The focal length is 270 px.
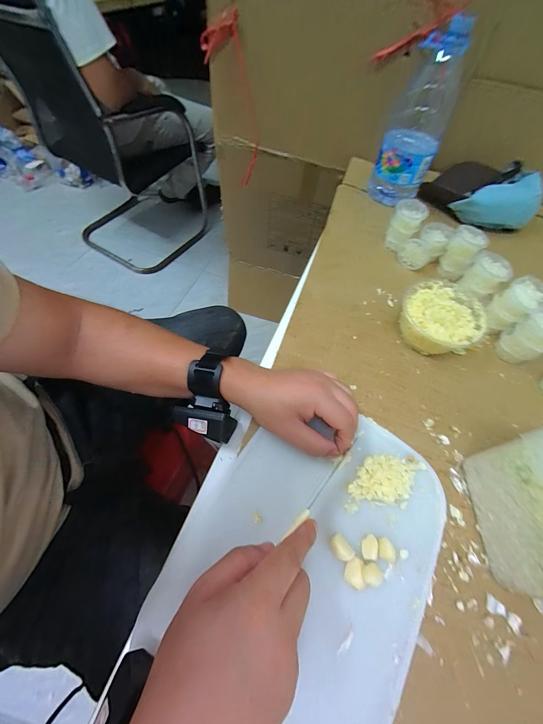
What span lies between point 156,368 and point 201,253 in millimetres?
1248

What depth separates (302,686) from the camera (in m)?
0.21

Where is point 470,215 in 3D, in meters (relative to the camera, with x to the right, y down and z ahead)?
(0.387, -0.285, 0.532)

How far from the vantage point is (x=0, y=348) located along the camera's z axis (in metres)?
0.25

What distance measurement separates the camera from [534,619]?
249 mm

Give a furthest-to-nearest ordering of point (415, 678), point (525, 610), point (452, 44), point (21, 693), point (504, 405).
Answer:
point (21, 693), point (452, 44), point (504, 405), point (525, 610), point (415, 678)

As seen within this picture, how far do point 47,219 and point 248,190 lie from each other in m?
1.32

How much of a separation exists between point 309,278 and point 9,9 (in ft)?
3.26

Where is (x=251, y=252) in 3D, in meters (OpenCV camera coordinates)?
(-0.075, -0.420, 1.045)

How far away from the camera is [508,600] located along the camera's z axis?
0.25m

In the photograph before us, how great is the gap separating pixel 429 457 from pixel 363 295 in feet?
0.82

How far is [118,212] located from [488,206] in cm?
172.7

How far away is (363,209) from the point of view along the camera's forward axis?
58.0cm

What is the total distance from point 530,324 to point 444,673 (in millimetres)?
384

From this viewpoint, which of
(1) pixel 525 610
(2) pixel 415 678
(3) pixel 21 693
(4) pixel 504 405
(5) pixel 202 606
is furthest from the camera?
(3) pixel 21 693

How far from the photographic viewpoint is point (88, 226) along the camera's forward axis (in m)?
1.44

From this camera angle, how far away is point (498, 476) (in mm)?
266

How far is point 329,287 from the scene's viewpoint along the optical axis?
0.45 meters

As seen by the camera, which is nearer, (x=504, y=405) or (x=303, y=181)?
(x=504, y=405)

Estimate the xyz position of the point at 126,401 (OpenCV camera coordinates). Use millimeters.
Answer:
(-232, 63, 439)

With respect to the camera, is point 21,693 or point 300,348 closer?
point 300,348

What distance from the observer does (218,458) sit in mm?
300

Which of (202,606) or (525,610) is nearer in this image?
(202,606)
